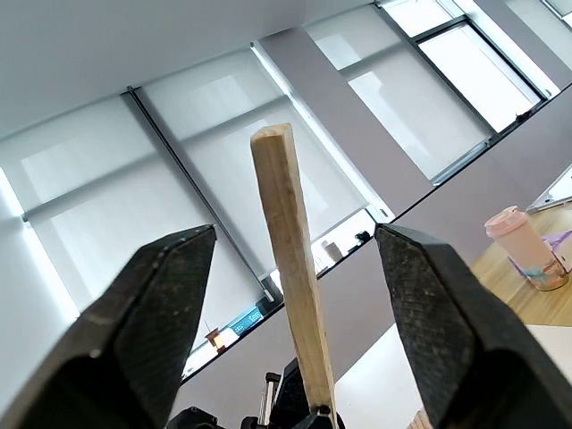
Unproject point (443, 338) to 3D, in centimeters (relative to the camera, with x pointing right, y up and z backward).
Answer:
(3.5, -2.6, -6.2)

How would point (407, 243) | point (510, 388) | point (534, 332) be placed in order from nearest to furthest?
point (510, 388) < point (407, 243) < point (534, 332)

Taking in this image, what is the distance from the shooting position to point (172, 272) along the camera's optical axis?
6.9 cm

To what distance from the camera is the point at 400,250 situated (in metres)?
0.079

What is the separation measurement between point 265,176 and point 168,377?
6.3cm

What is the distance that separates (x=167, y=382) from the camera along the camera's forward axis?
0.226 ft

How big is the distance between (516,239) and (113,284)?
2.414 ft

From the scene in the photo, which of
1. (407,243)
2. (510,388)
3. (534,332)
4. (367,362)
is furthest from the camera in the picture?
(367,362)

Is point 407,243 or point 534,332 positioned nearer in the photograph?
point 407,243

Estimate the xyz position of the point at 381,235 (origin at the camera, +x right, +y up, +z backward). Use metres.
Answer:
(0.032, -0.004, -0.097)

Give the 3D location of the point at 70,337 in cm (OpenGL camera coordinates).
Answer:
(-4.3, -2.2, -5.3)

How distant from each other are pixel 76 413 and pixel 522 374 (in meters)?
0.081

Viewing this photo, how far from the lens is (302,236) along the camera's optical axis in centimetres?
9.6

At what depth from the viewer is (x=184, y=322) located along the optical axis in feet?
0.248

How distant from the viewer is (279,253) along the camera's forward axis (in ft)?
0.323

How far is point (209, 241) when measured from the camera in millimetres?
94

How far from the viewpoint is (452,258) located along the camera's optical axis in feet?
0.217

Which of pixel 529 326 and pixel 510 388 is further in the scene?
pixel 529 326

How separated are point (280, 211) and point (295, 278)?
1.03 inches

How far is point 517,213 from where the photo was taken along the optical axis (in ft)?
1.942

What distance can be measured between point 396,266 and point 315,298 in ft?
0.120

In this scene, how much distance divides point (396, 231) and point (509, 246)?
677 mm
